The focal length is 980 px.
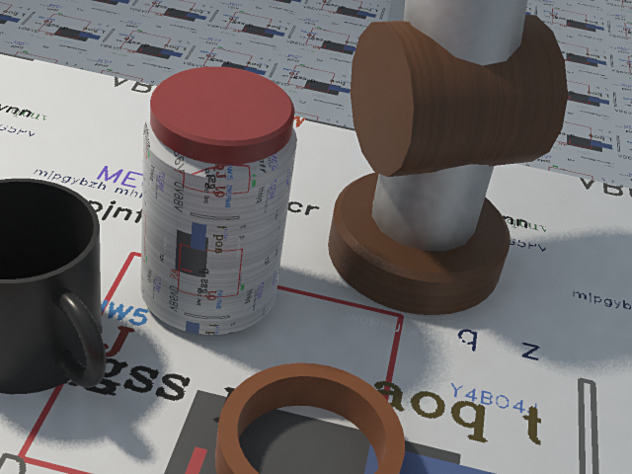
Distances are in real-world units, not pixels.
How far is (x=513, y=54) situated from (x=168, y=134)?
7.61 inches

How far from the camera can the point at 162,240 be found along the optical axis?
0.53 meters

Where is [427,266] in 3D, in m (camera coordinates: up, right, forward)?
(-0.018, 0.067, 0.590)

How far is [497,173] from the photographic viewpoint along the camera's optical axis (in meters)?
0.74

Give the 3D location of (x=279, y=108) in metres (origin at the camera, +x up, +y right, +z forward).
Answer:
(0.068, -0.019, 0.513)

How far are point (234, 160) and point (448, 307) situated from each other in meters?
0.18

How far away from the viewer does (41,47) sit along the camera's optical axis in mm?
2550

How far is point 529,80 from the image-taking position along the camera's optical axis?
1.759 ft

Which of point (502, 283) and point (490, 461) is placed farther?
point (502, 283)

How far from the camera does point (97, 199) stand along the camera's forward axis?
2.145 feet

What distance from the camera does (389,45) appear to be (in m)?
0.53

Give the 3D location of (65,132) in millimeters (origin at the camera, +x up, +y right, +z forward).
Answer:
(76, -182, 709)

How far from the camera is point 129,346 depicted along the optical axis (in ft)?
1.82

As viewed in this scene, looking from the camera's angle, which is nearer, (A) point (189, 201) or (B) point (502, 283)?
(A) point (189, 201)

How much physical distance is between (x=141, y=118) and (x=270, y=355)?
256 millimetres

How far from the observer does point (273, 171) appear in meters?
0.50

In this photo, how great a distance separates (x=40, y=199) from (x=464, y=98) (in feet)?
0.78

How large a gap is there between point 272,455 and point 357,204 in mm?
186

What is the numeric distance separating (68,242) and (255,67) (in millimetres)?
2108

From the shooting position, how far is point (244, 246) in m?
0.53
